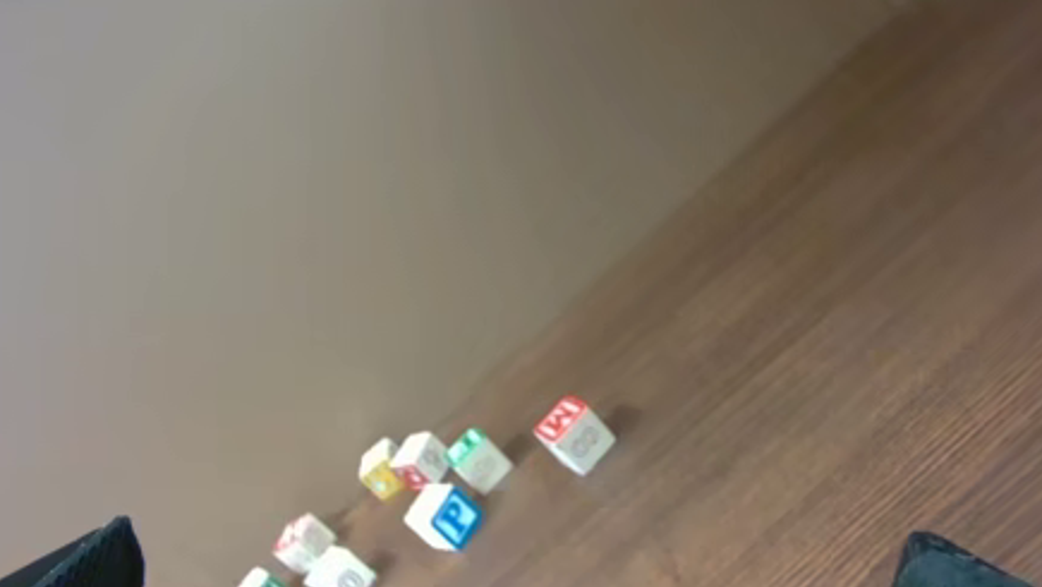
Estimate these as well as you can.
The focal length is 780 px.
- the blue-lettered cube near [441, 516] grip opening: 4cm
